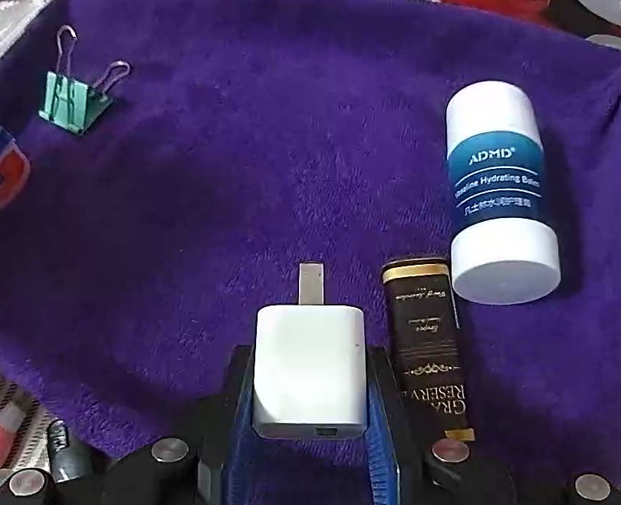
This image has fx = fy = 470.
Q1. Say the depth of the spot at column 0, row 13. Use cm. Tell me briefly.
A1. Looks like 32.9cm.

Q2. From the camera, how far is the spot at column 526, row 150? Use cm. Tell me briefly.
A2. The spot at column 526, row 150 sits about 14.3cm away.

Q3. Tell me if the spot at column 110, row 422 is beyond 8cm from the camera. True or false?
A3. true

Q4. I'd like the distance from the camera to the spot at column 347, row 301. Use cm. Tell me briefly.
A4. 16.2cm or so.

